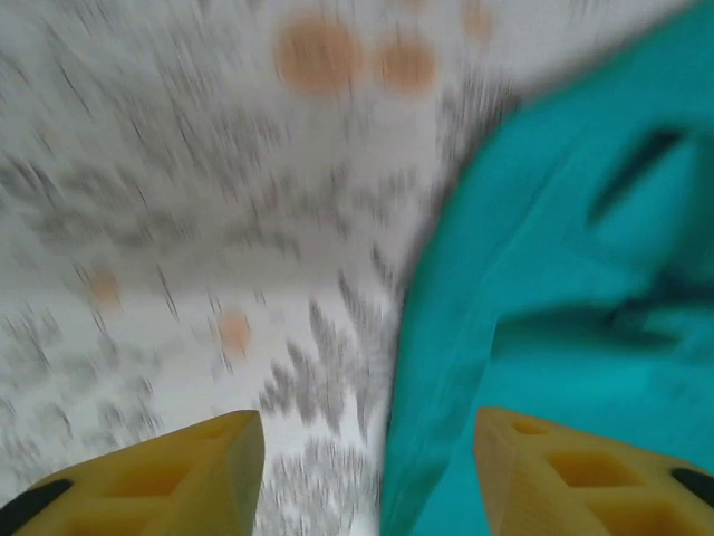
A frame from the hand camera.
> how far forward must the claw go to be level with the teal cloth located at (561,298)
Measure in metres. Digits only.
0.107
> Looking at the gripper, is the teal cloth located at (561,298) off to its left or its right?
right
